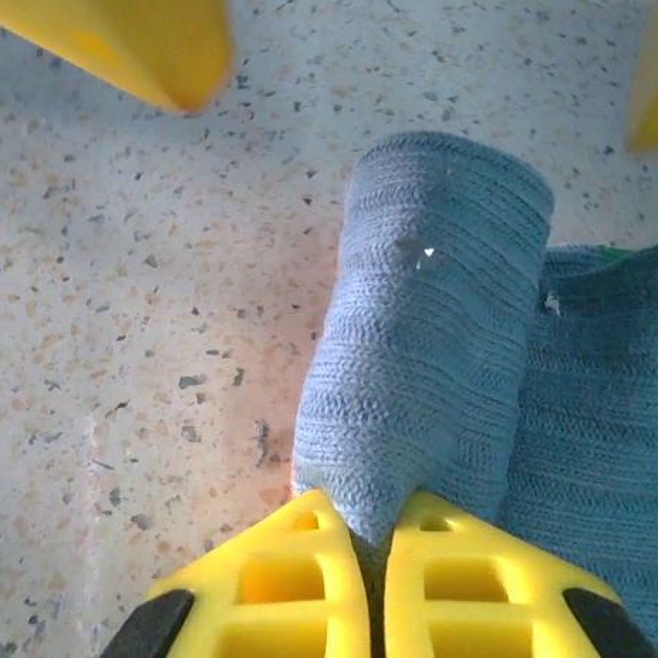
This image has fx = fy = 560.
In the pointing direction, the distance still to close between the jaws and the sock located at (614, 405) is 2.0 centimeters.
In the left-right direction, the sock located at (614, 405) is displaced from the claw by 4.5 centimeters to the right.
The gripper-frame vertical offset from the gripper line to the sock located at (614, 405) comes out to 1.1 centimeters up.
